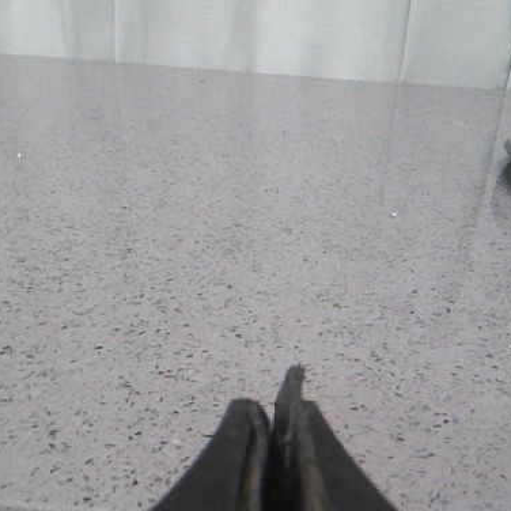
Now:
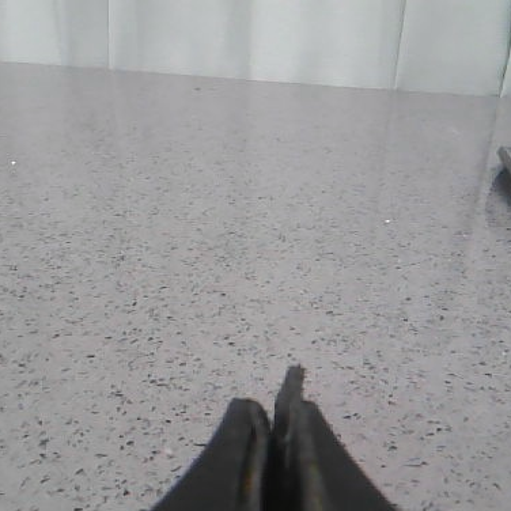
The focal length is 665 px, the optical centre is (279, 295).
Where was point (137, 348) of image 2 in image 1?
[145, 340]
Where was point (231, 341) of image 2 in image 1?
[238, 333]
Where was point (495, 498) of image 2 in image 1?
[502, 489]
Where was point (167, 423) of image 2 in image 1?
[175, 414]
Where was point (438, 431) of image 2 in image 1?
[445, 423]
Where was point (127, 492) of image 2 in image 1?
[135, 482]
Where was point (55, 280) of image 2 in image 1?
[62, 272]
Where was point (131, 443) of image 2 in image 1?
[139, 434]
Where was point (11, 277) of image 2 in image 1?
[19, 269]
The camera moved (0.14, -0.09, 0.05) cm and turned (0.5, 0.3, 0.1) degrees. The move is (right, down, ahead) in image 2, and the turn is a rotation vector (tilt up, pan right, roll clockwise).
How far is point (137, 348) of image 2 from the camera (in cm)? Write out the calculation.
Match in image 1: (145, 340)
Lens distortion: small
Without the rotation = (145, 340) rotated by (-0.5, -0.3, -0.1) degrees = (141, 346)
Disparity in x = 141 - 137 = 4 px, too small to triangulate
Depth ≈ 26.3 cm
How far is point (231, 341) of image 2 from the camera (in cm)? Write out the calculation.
Match in image 1: (238, 333)
Lens distortion: small
Without the rotation = (238, 333) rotated by (-0.5, -0.3, -0.1) degrees = (235, 339)
Disparity in x = 235 - 231 = 4 px, too small to triangulate
Depth ≈ 27.1 cm
